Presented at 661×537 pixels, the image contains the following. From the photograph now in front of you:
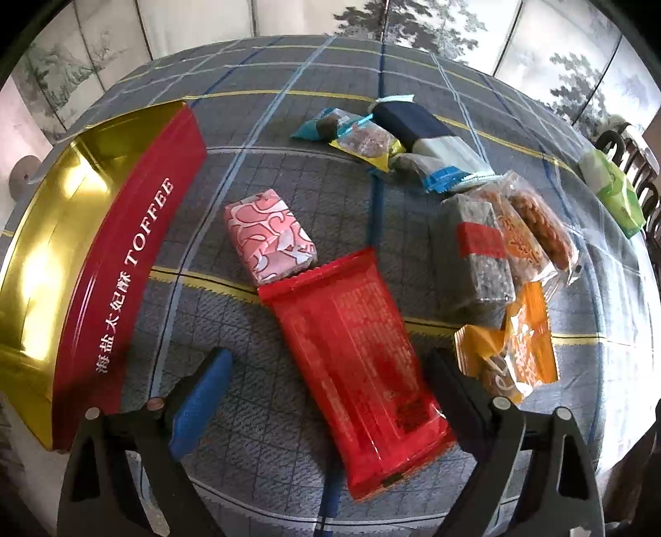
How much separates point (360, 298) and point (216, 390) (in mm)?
75

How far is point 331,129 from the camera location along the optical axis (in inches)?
5.99

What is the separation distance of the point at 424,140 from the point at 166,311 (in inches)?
8.19

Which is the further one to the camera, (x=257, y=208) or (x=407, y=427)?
(x=257, y=208)

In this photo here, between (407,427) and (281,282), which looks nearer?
(407,427)

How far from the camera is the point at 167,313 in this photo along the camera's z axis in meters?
0.120

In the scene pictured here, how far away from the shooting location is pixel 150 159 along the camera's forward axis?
10.6 centimetres

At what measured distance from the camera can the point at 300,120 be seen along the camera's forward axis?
0.189m

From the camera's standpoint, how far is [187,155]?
142 millimetres

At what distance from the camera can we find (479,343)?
9.4 centimetres

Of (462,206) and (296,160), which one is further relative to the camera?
(296,160)

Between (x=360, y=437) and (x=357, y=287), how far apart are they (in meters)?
0.067

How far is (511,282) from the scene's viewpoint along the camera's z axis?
99 mm

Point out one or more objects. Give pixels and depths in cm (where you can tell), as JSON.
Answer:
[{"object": "red band", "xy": [482, 239]}, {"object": "orange packet", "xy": [521, 355], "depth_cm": 9.9}, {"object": "long red packet", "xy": [355, 364], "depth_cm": 10.3}, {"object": "open red toffee tin", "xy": [124, 256], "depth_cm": 10.2}, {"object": "pink patterned snack block", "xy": [269, 236], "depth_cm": 11.4}]

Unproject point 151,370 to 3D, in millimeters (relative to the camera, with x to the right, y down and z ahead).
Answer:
(-97, 49, 107)

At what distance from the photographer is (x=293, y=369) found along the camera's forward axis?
112mm

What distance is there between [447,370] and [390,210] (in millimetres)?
102

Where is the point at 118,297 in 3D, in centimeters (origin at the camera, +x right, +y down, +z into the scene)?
(-11.1, 0.9, 10.0)
